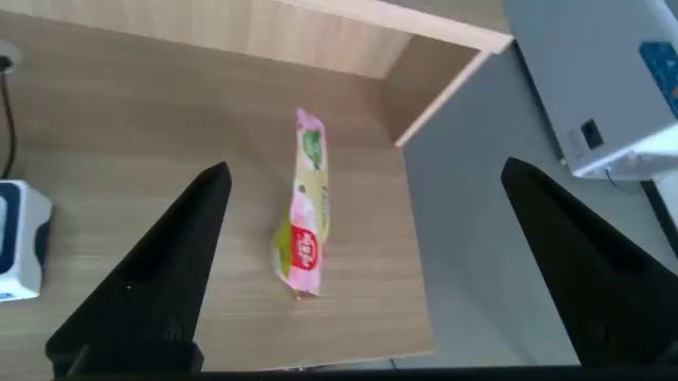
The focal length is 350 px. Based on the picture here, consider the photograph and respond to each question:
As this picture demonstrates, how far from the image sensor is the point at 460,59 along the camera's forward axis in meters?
0.476

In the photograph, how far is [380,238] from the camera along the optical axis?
55.6 cm

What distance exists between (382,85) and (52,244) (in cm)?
54.4

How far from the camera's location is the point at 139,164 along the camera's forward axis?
460 mm

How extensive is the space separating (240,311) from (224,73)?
0.358 m

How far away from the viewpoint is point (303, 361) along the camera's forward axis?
0.449 meters

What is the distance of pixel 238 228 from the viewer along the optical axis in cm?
47.9

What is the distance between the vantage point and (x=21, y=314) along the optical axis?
365mm

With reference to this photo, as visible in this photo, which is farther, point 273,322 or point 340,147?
point 340,147

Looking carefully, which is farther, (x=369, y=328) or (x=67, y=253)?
(x=369, y=328)

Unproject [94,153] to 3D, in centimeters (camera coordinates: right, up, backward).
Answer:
(-31.6, 4.7, -44.3)

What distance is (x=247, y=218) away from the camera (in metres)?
0.488

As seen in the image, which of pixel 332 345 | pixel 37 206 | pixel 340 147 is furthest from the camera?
pixel 340 147

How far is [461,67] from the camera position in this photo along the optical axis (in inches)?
18.83

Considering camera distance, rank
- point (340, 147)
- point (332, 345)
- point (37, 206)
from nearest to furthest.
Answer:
point (37, 206)
point (332, 345)
point (340, 147)

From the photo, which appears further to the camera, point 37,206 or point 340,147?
point 340,147

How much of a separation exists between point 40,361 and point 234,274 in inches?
8.26

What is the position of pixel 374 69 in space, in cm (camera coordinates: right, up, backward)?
(6.3, 21.9, -63.1)

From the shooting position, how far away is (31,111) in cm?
43.0

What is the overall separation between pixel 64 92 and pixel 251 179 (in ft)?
0.873

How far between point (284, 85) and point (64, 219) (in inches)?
14.18

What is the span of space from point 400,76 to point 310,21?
0.177 m

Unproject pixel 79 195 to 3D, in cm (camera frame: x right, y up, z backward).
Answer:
(-31.9, -0.6, -42.1)
